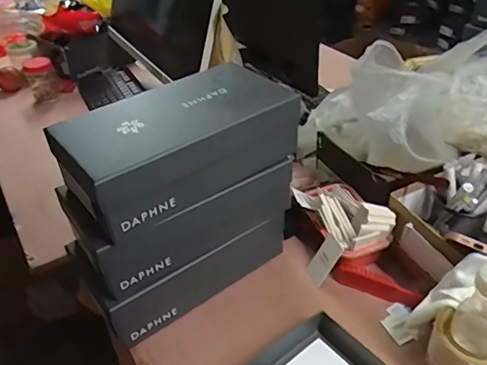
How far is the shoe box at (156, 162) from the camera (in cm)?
63.8
